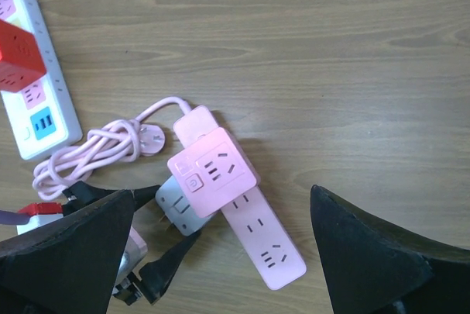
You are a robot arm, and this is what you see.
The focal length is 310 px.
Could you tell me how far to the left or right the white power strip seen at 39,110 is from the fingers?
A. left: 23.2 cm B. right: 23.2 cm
A
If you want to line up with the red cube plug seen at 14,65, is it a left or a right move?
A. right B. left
B
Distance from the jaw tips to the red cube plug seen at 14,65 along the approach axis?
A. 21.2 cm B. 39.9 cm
A
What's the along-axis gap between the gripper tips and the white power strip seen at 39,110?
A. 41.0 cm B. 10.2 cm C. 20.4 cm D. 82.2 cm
C
